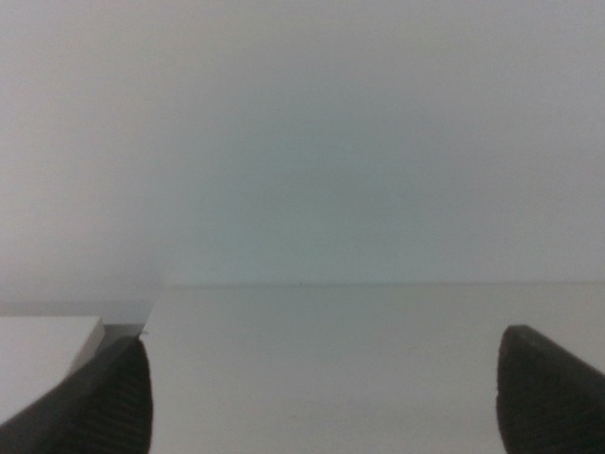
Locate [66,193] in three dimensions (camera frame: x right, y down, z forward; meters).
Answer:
(-0.265, -0.037, 0.644)

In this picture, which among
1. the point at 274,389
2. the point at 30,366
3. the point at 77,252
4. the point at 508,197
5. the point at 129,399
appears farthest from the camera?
the point at 77,252

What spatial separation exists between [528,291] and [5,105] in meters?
0.608

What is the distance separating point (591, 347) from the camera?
0.572 m

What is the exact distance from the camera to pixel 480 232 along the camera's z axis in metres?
0.652

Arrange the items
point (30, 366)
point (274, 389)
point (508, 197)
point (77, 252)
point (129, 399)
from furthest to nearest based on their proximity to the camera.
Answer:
point (77, 252) → point (508, 197) → point (30, 366) → point (274, 389) → point (129, 399)

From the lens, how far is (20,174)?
25.00 inches

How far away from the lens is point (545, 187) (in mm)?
625

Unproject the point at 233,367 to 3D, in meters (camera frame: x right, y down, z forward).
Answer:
(-0.068, 0.140, 0.568)

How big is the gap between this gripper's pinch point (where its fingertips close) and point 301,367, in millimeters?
458

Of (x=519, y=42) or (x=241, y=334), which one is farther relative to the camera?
(x=241, y=334)

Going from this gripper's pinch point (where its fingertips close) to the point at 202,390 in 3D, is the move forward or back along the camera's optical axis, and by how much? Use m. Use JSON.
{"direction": "forward", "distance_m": 0.422}

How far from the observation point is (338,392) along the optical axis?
531mm

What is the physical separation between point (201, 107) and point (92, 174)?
0.147m

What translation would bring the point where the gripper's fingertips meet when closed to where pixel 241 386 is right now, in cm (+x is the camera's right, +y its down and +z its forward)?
(-6.3, 12.1, 42.5)

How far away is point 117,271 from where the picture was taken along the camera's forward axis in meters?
0.689

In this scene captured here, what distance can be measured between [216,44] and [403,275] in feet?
1.101

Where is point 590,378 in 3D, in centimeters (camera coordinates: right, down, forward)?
(4.7, 2.5, 9.3)

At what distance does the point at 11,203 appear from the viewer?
651mm

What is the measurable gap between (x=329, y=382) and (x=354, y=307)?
123mm

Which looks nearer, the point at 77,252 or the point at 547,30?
the point at 547,30

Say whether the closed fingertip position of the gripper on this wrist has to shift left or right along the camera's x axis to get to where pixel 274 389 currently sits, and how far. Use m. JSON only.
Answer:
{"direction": "left", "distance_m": 0.031}

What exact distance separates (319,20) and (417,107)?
0.436 feet

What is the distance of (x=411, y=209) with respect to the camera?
25.25 inches

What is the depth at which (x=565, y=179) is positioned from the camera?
0.620 meters

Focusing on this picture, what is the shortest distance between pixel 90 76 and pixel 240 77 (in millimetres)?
153

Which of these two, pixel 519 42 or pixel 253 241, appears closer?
pixel 519 42
